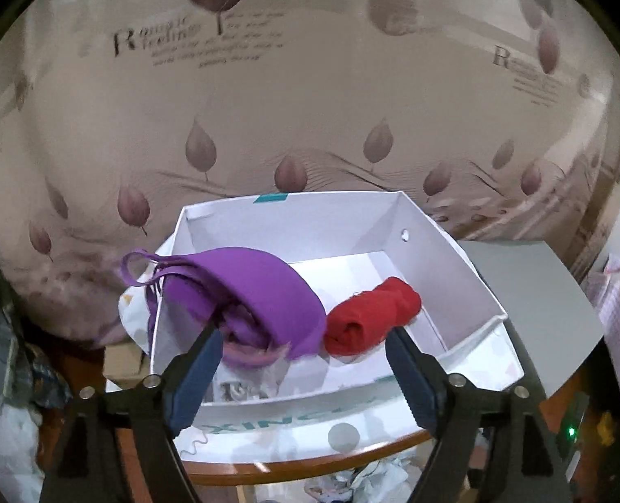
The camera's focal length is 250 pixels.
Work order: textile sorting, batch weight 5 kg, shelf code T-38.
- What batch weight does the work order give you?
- The work order gives a batch weight of 5 kg.
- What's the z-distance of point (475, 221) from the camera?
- 523 mm
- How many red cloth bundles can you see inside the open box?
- Just one.
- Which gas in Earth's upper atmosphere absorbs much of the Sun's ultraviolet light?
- Ozone absorbs much of the Sun's ultraviolet light.
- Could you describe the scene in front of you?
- An open white box sits on a small table with a curved brown edge, holding a purple cloth item with a strap and a rolled red cloth. Behind it hangs a beige curtain or sheet printed with leaf or bud shapes and some lettering. Two dark gripper fingers reach in from the bottom of the view.
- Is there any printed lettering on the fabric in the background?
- Yes, there is.
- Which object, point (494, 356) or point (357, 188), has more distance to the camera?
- Point (357, 188)
